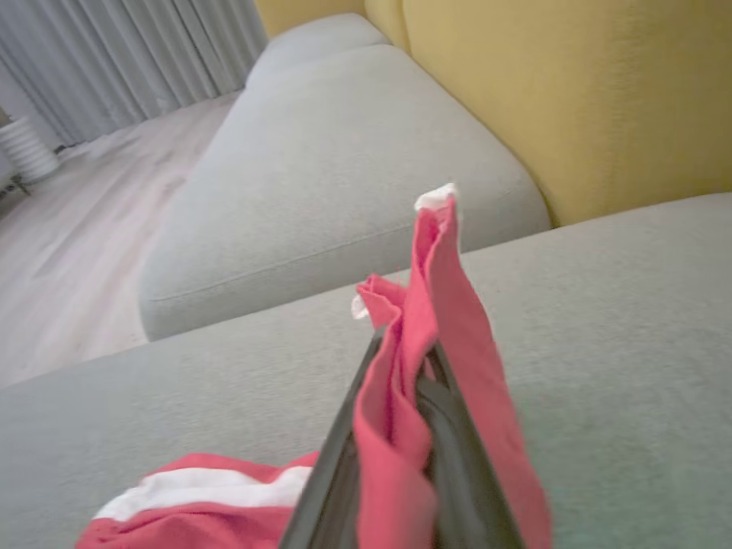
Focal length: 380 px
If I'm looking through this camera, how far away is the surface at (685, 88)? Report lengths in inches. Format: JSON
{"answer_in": 13.0}

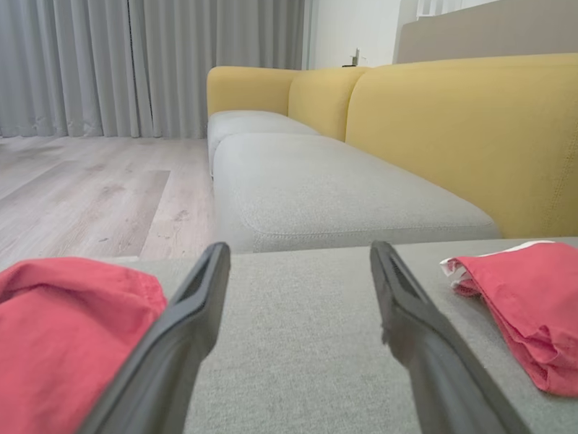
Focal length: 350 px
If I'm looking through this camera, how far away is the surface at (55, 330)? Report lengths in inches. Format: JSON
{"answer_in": 8.3}

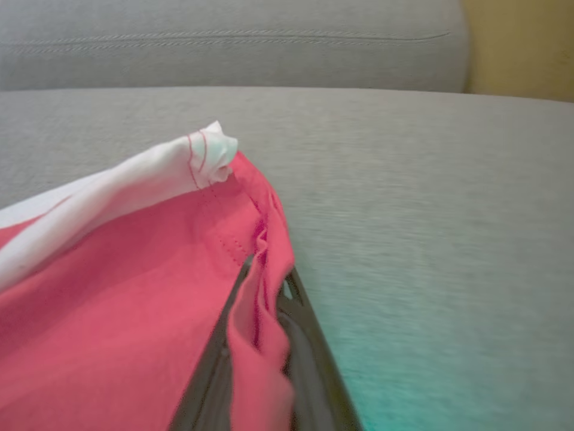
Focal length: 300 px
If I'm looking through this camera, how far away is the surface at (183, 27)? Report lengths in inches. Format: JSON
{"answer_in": 11.7}

